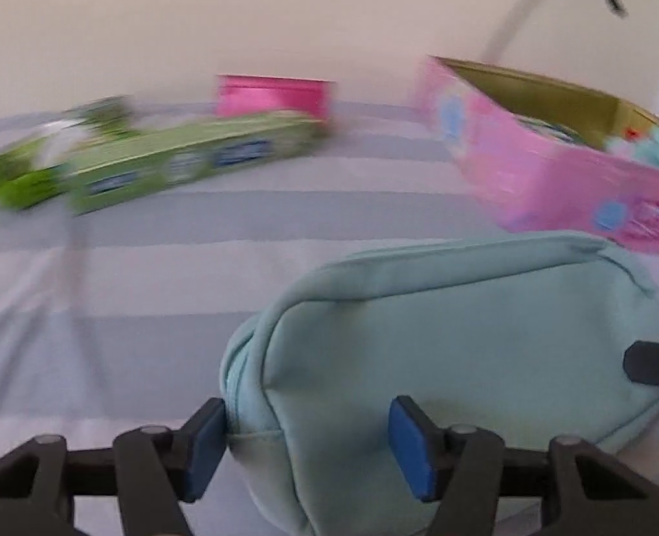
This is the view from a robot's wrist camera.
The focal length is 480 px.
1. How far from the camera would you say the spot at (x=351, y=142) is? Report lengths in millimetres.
The spot at (x=351, y=142) lies at roughly 404 millimeters from the camera.
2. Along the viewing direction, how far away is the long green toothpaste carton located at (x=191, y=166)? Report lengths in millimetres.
The distance between the lens and the long green toothpaste carton located at (x=191, y=166) is 309 millimeters.
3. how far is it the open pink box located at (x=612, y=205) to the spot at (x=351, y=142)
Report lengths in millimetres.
Measured in 3D, the distance from the open pink box located at (x=612, y=205) to the spot at (x=351, y=142) is 219 millimeters.
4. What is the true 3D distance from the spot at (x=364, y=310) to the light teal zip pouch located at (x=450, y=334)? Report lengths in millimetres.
The actual distance between the spot at (x=364, y=310) and the light teal zip pouch located at (x=450, y=334) is close to 30 millimeters.
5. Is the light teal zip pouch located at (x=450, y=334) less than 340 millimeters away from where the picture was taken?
yes
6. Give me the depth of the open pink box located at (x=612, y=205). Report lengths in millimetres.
The z-distance from the camera to the open pink box located at (x=612, y=205) is 285 millimeters.
